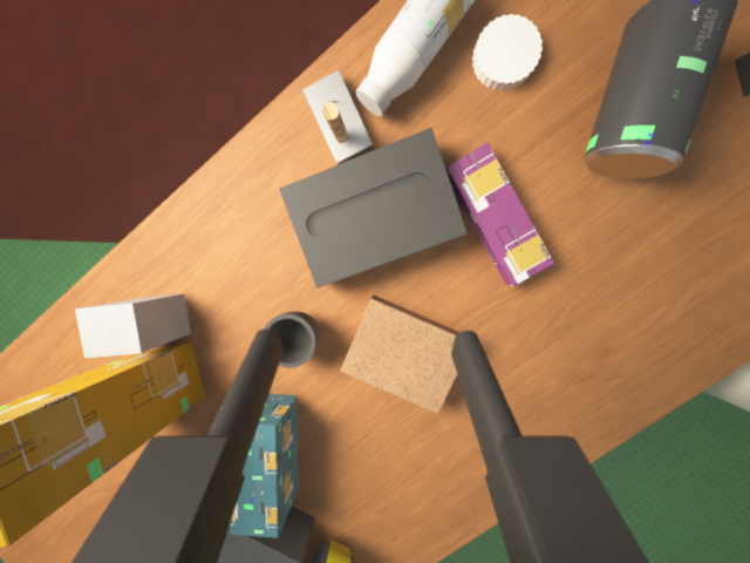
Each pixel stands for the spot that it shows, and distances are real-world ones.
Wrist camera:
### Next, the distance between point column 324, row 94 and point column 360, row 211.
5 inches

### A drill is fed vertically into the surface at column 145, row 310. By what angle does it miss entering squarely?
90 deg

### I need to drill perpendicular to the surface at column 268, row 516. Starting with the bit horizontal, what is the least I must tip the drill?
90 deg

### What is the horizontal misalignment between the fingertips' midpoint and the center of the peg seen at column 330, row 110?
6 inches

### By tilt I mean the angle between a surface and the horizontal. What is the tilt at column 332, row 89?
0 deg

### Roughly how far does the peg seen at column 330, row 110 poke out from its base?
2 inches

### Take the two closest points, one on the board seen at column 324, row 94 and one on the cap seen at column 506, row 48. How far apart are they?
5 inches

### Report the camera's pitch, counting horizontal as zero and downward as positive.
83 deg

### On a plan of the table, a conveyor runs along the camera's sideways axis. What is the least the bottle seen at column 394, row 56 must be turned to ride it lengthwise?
53 deg

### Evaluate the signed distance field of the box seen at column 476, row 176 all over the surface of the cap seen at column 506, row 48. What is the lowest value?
2 inches

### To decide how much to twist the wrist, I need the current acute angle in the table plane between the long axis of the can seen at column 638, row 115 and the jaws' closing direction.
77 deg

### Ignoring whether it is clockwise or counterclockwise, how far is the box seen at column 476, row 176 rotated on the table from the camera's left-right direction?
59 deg

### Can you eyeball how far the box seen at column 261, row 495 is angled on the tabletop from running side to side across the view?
89 deg

